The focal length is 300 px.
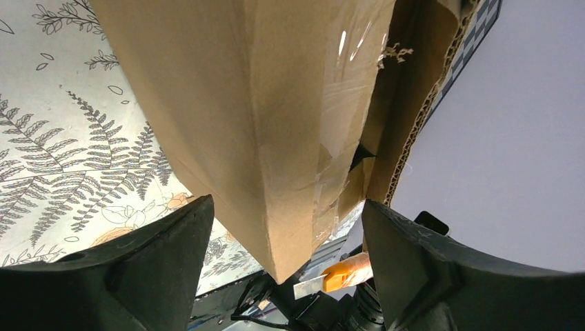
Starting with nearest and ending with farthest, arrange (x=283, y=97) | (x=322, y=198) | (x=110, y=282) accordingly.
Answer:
(x=110, y=282)
(x=283, y=97)
(x=322, y=198)

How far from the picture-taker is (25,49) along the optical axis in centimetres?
12.9

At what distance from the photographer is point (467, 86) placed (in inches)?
26.68

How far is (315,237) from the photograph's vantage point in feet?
0.565

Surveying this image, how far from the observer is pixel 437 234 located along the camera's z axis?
95 mm

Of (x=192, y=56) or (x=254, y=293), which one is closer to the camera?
(x=192, y=56)

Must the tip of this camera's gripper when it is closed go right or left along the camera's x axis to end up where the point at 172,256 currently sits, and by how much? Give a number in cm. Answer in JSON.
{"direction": "left", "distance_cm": 3.6}

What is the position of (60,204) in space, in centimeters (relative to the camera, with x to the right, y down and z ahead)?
(-14.3, 2.2, 17.9)

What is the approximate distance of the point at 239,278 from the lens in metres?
0.441

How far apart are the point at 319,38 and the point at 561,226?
2.459ft

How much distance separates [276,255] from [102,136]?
0.409ft

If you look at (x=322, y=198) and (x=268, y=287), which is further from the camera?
(x=268, y=287)

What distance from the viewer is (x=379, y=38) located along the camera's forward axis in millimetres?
90

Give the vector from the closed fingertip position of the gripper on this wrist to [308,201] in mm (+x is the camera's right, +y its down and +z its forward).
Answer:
(9, -4, -14)

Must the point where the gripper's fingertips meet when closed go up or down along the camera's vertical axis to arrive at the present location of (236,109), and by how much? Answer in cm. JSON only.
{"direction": "up", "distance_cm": 3.6}

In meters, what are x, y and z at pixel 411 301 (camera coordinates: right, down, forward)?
(0.035, 0.039, 0.088)

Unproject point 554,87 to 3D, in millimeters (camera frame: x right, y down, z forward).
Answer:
(531, -166, 598)

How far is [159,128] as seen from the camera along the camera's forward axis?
0.174 metres

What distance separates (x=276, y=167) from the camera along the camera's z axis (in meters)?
0.102

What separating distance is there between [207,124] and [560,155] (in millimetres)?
745

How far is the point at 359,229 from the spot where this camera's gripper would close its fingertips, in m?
0.692

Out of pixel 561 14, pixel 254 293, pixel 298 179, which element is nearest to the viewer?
pixel 298 179

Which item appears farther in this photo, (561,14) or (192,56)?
(561,14)

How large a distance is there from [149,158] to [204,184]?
0.223 feet

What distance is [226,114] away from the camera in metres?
0.092

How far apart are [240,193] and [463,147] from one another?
69.6 cm

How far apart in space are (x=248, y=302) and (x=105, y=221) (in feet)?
1.096
